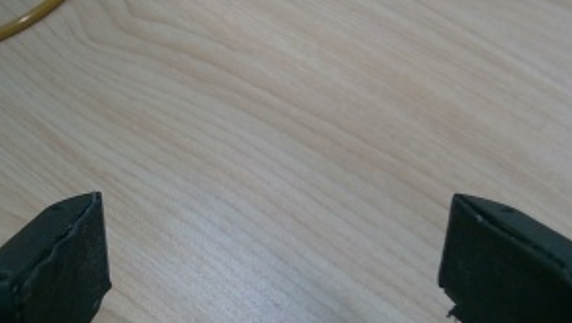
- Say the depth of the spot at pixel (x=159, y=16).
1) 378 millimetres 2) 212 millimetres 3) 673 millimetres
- 2
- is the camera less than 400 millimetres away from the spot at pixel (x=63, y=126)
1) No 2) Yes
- 2
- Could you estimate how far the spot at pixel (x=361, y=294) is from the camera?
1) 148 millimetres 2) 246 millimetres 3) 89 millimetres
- 1
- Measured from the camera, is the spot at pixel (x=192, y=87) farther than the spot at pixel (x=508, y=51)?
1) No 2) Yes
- 1
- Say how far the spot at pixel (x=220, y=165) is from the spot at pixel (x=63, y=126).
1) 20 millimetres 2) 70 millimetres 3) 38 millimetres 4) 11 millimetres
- 2
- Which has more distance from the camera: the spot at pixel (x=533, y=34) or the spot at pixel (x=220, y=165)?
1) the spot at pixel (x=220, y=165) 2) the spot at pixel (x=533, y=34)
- 2
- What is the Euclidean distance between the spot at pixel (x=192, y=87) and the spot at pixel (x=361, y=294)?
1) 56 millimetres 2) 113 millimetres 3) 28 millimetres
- 2
